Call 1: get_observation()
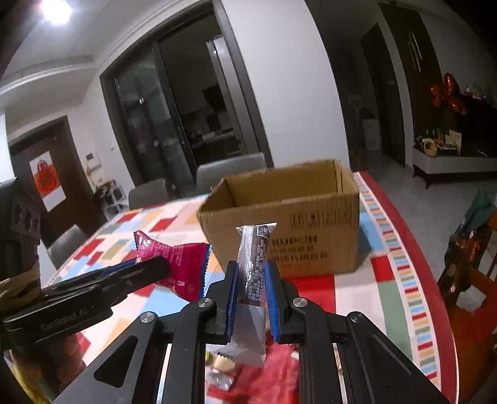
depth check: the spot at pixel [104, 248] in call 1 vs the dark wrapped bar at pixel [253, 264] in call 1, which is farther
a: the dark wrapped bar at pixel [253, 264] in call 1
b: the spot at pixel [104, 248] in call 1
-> b
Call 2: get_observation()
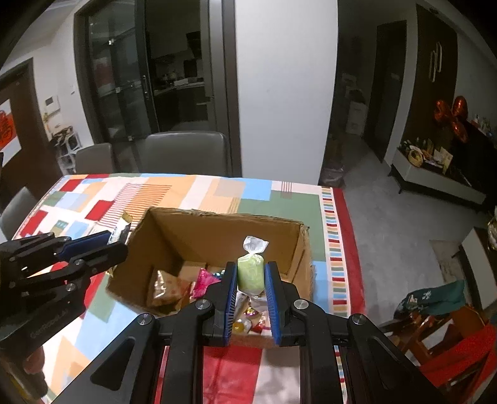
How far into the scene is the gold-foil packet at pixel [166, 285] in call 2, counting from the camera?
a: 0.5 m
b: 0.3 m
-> b
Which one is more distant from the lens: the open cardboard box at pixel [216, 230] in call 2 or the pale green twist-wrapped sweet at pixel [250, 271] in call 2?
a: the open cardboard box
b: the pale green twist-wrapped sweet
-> a
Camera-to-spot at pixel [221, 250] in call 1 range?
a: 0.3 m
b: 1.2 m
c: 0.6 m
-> a
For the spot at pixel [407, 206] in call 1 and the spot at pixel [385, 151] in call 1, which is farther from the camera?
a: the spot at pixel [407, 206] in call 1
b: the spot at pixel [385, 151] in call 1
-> b
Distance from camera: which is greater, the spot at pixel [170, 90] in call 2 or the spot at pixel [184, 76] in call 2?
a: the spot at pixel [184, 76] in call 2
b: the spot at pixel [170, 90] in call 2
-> a
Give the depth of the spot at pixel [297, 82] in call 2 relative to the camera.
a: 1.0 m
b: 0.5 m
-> a
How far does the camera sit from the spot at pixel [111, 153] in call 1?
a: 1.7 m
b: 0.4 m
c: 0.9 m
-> a
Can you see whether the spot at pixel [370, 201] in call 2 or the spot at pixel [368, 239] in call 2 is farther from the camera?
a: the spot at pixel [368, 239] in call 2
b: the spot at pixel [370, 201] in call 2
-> b
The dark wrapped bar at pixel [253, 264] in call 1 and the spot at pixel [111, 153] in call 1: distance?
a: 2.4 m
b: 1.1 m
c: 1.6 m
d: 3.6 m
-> a
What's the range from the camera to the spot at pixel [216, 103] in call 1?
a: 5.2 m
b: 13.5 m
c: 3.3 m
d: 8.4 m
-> c
